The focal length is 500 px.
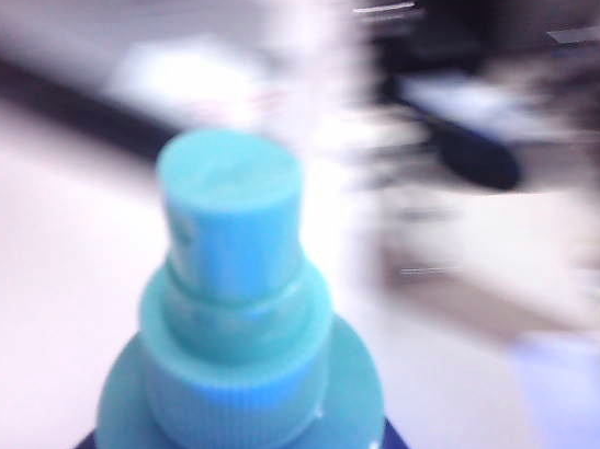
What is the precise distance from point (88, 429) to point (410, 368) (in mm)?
184

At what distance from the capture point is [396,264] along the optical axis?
0.364 metres

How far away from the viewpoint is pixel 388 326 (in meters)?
0.318

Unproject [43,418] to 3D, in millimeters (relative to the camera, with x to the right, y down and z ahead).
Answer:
(-98, 74, 191)

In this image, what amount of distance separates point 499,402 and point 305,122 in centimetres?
25.7

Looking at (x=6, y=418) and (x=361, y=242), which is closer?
(x=6, y=418)

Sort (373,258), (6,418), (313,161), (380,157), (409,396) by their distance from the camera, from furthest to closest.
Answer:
(380,157) → (313,161) → (373,258) → (409,396) → (6,418)

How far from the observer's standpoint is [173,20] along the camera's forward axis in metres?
0.403

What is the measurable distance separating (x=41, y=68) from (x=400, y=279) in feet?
0.912

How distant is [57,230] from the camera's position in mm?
250

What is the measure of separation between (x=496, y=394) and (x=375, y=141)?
0.791 feet

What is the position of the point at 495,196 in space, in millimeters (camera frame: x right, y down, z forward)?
(202, -29, 517)

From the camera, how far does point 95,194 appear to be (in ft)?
0.906

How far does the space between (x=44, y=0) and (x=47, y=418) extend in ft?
0.917

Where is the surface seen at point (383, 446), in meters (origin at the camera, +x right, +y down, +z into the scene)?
(0.014, 0.036, 0.082)

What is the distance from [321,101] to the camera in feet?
1.513

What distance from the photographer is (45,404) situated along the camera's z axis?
0.640 ft

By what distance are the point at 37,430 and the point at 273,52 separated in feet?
1.195

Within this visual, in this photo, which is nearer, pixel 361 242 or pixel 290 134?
pixel 361 242

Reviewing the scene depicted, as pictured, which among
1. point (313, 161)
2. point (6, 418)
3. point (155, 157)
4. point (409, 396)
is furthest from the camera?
point (313, 161)

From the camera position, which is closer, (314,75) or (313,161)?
(313,161)

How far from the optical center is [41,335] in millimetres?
212

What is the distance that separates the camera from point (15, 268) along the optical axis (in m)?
0.226
